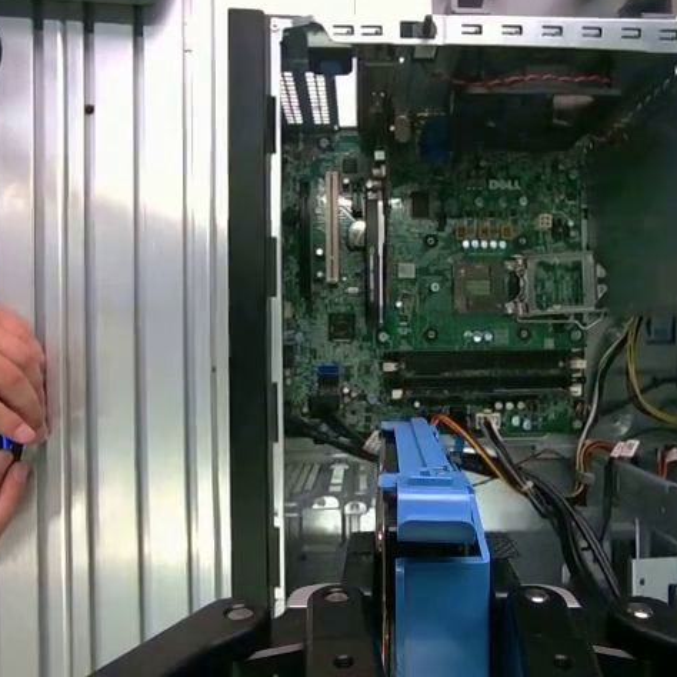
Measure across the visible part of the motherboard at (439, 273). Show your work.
True size ≈ 20.2 cm
Edges: (436, 413), (442, 161)
Apparent size = √((442 − 436)² + (413 − 161)²) = 252 px
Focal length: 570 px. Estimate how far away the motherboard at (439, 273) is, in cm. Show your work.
Distance from the camera = focal length × true size ÷ apparent size = 570 × 20.2 ÷ 252 = 45.7 cm
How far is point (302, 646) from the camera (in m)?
0.105
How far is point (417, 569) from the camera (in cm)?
12.7
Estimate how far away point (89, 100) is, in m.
0.463
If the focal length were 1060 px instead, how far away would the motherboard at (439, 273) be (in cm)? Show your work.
Distance from the camera = focal length × true size ÷ apparent size = 1060 × 20.2 ÷ 252 = 85.0 cm
